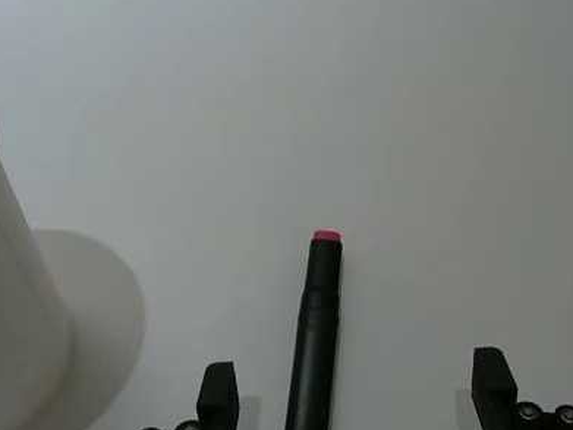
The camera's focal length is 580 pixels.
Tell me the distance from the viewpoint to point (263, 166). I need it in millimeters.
286 mm

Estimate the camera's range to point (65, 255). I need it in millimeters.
259 mm

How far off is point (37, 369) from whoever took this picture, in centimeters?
20.1 cm

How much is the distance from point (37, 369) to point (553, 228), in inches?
8.9 in

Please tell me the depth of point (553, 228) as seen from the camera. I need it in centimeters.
26.8 cm

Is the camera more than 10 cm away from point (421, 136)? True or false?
true

